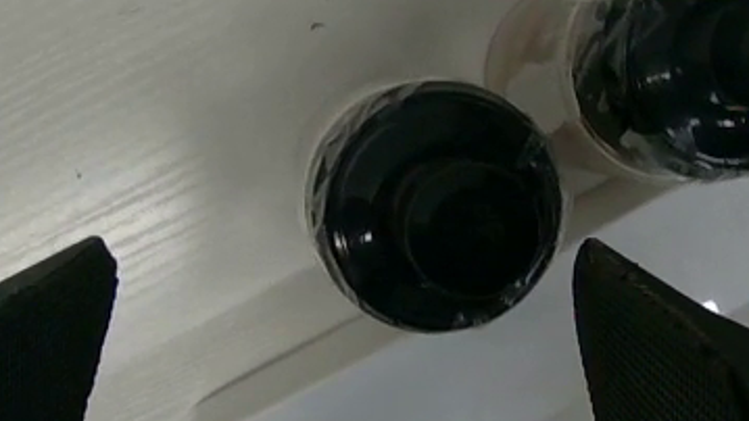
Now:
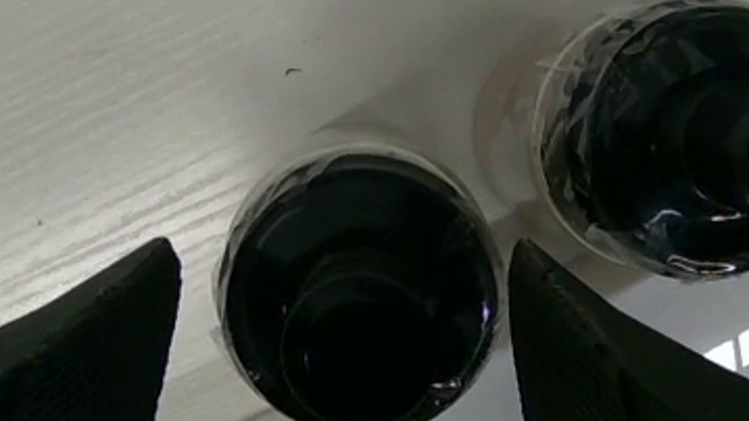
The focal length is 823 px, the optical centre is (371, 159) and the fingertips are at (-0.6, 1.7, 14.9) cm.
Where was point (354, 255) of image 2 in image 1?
[444, 162]
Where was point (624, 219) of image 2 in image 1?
[656, 125]
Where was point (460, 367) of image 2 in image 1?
[531, 263]
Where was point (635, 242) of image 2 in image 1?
[665, 144]
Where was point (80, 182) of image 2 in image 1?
[119, 134]
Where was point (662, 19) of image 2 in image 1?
out of view
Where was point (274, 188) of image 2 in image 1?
[365, 109]
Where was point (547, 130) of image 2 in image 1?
[579, 54]
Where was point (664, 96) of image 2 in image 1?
[687, 16]
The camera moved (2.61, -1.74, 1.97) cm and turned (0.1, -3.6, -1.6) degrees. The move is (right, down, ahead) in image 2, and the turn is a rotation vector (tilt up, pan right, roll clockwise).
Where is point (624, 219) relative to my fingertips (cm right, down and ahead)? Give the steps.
Match in image 1: (656, 125)
Lens distortion: small
Corrected for the turn = (656, 125) rotated by (-0.1, 3.6, 1.6) degrees = (716, 135)
Shift in x = 716 - 624 = 92 px
Pixels from centre = 716 - 371 = 345 px
Depth = (focal length × move right - pixels from centre × move ahead) / shift = (823 × 2.61 - 345 × 1.97) / 92 = (2148.03 - 679.65) / 92 = 1468.38 / 92 = 16.0 cm
Right of the camera = (x - centre x) × depth / focal length = (624 - 371) × 16.0 / 823 = 4.9 cm
Down from the camera = (y - centre y) × depth / focal length = (219 - 159) × 16.0 / 823 = 1.2 cm
From the fingertips = (right, down, depth) - fingertips = (4.9, 1.2, 16.0) - (-0.6, 1.7, 14.9) = (5.5, -0.5, 1.1) cm
Would closing now pinch that exact spot? no
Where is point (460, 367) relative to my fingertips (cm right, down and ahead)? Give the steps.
Match in image 1: (531, 263)
Lens distortion: small
Corrected for the turn = (531, 263) rotated by (-0.1, 3.6, 1.6) degrees = (582, 271)
Shift in x = 582 - 460 = 122 px
Pixels from centre = 582 - 371 = 211 px
Depth = (focal length × move right - pixels from centre × move ahead) / shift = (823 × 2.61 - 211 × 1.97) / 122 = (2148.03 - 415.67) / 122 = 1732.36 / 122 = 14.2 cm
Right of the camera = (x - centre x) × depth / focal length = (460 - 371) × 14.2 / 823 = 1.5 cm
Down from the camera = (y - centre y) × depth / focal length = (367 - 159) × 14.2 / 823 = 3.6 cm
From the fingertips = (right, down, depth) - fingertips = (1.5, 3.6, 14.2) - (-0.6, 1.7, 14.9) = (2.1, 1.9, -0.7) cm
Would closing now pinch that exact spot? maybe
